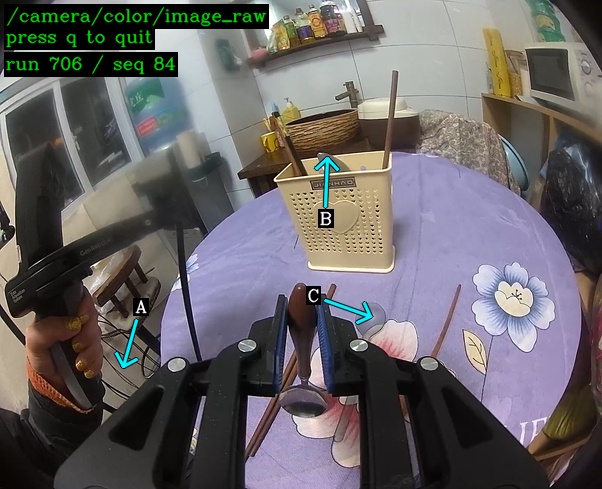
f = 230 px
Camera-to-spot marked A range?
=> 85.8 centimeters
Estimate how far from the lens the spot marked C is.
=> 24.4 centimeters
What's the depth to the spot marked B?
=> 28.7 centimeters
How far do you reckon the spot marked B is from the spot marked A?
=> 142.7 centimeters
